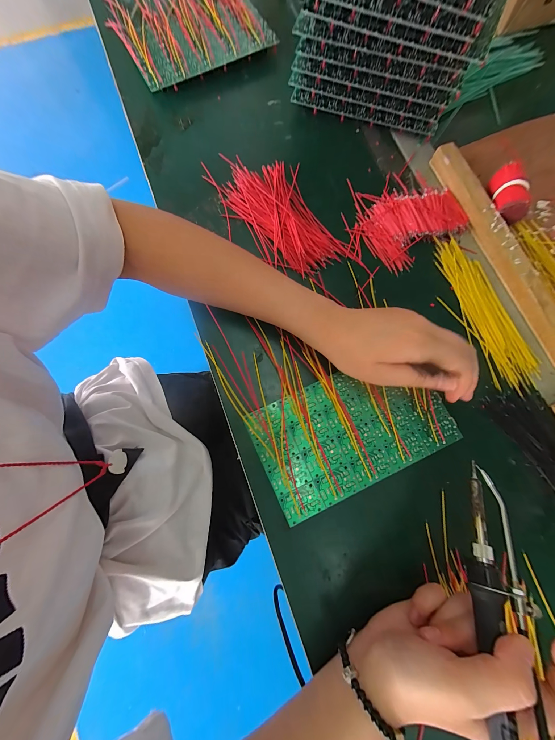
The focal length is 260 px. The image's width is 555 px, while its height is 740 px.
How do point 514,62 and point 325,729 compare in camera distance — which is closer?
point 325,729

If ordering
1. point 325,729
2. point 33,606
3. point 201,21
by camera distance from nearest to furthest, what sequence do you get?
point 33,606
point 325,729
point 201,21

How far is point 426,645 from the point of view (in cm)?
16.8

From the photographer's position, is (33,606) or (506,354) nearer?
(33,606)

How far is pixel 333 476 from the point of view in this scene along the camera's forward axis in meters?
0.228

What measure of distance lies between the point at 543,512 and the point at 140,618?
1.448 feet

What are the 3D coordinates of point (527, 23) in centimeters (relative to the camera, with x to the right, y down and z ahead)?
(34.5, -47.9, 35.4)

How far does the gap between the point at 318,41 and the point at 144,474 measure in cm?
50.9

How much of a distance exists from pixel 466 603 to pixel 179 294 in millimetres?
351

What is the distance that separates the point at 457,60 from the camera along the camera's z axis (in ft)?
0.781

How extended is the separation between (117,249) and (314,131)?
0.964 ft

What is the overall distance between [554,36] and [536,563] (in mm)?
717

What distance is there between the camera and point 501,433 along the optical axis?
249mm

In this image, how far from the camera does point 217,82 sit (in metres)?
0.333

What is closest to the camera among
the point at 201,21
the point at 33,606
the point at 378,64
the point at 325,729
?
the point at 33,606

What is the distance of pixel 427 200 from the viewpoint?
284 mm

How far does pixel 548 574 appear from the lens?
22.6 cm

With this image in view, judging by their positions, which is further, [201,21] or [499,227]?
[201,21]

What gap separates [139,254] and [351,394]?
0.229 metres

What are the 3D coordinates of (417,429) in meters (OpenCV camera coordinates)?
(0.130, 0.055, 0.237)

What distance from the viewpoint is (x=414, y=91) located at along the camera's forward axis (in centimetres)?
27.4

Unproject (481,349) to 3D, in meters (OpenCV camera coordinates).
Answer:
(0.209, -0.021, 0.263)

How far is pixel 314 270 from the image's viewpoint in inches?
10.93
